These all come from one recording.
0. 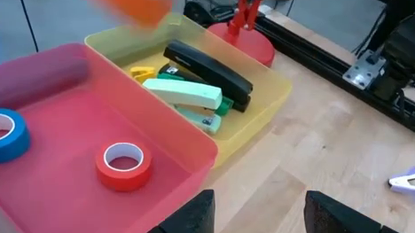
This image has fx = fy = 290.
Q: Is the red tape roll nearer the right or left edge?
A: Left
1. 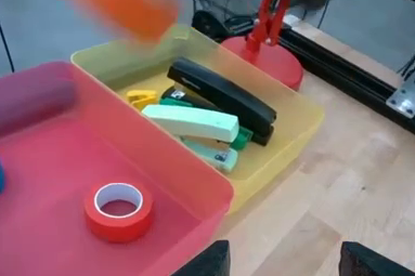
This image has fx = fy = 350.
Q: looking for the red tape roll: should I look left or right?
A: Left
